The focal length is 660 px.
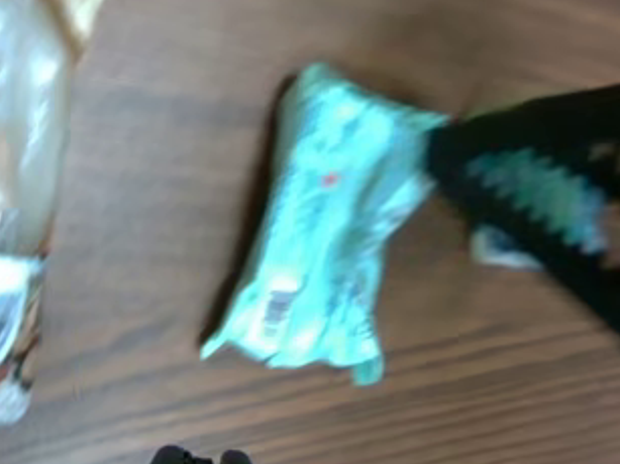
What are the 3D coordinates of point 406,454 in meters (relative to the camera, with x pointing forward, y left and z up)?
(0.328, -0.046, -0.109)

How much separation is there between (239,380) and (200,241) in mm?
64

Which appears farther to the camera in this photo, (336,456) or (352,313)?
(336,456)

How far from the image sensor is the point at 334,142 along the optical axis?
26.1 cm

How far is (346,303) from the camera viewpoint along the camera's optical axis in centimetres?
27.1

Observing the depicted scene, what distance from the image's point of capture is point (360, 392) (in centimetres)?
31.2

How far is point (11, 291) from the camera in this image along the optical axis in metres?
0.205

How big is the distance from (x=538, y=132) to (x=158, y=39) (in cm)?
14.6

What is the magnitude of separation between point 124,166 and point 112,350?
0.074 meters

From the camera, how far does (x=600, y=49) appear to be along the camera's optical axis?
1.196 feet

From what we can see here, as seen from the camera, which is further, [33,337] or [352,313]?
[352,313]

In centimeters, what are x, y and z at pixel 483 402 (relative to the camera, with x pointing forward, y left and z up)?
(34.8, -8.6, -8.7)

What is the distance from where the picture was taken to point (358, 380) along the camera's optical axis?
28.9cm

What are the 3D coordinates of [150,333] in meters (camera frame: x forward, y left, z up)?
(0.261, 0.065, -0.042)

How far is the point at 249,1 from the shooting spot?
0.887ft

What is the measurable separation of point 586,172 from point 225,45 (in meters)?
0.143

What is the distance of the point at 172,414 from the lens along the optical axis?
0.881ft

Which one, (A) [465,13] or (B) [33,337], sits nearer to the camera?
(B) [33,337]

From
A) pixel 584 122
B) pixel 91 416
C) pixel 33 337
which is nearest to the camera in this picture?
pixel 584 122

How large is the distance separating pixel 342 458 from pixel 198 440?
7.3 centimetres

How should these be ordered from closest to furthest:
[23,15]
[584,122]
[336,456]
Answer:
[584,122] → [23,15] → [336,456]

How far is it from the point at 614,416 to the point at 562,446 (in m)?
0.039

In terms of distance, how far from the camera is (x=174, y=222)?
262 mm
